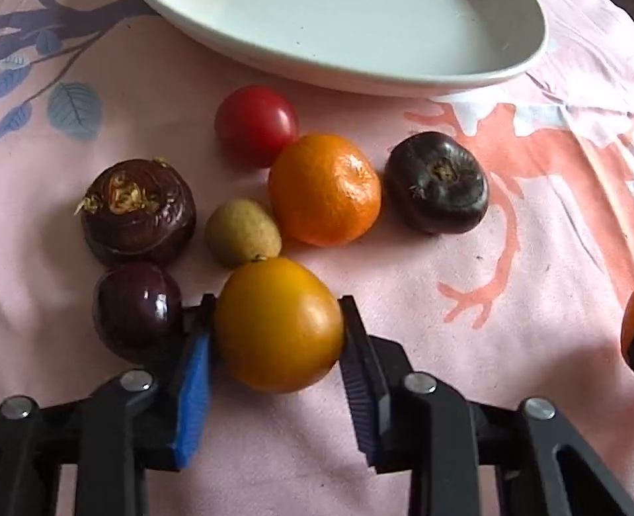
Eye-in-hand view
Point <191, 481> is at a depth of 4.2 inches.
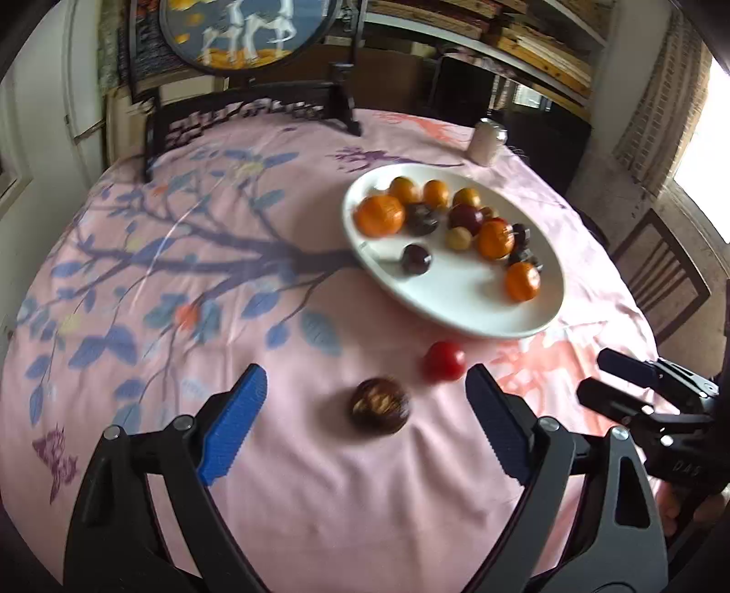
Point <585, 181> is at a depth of 46.4 inches.
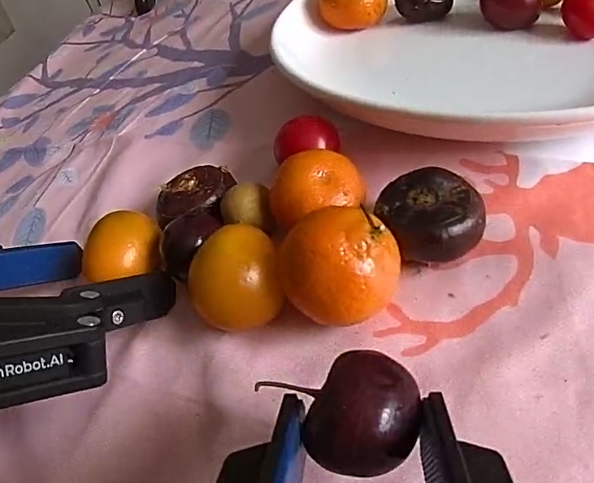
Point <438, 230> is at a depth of 6.6 inches.
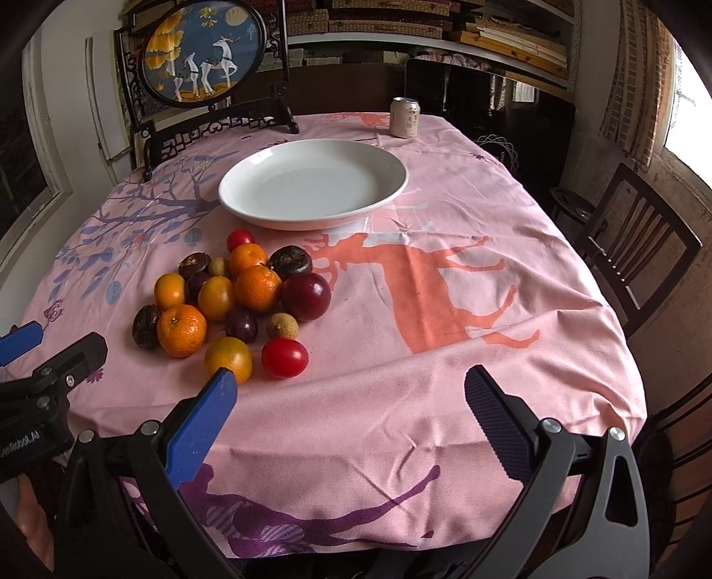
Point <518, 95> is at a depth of 69.2 inches.
